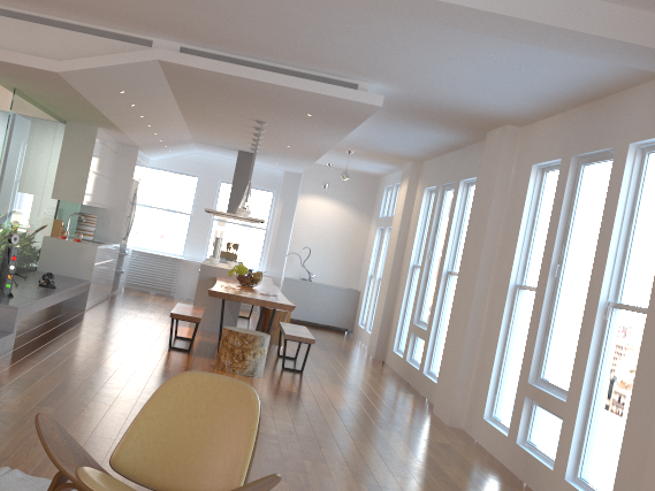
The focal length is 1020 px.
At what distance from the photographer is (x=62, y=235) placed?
1286 centimetres

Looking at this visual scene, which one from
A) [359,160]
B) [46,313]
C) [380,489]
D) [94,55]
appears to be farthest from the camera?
[359,160]

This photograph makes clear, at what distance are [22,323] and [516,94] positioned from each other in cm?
558

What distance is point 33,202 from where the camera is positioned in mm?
11681

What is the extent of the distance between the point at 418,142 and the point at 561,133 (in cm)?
379

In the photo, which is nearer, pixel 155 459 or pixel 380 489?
pixel 155 459

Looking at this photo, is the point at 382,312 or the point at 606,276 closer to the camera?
the point at 606,276

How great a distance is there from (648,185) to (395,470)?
241 cm

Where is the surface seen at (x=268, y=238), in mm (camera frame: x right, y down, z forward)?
(-1034, -122, 17986)

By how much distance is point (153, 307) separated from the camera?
48.9 feet

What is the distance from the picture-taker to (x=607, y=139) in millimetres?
6747

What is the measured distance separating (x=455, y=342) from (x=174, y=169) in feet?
31.4

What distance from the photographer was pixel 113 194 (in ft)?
49.7

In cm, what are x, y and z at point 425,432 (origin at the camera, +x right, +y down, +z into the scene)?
(80, 154, 838)

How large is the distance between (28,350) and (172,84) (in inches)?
106

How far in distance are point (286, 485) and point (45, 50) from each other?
4210 millimetres

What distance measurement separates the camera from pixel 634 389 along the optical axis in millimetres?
5560

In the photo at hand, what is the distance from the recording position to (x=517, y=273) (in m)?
8.38

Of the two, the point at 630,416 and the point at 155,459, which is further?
the point at 630,416

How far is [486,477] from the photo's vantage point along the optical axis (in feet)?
22.9

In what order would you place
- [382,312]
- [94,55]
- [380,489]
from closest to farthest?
[380,489]
[94,55]
[382,312]

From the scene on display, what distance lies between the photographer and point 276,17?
21.2ft

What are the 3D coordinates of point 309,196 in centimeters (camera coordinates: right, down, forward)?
(-32, -85, 1749)
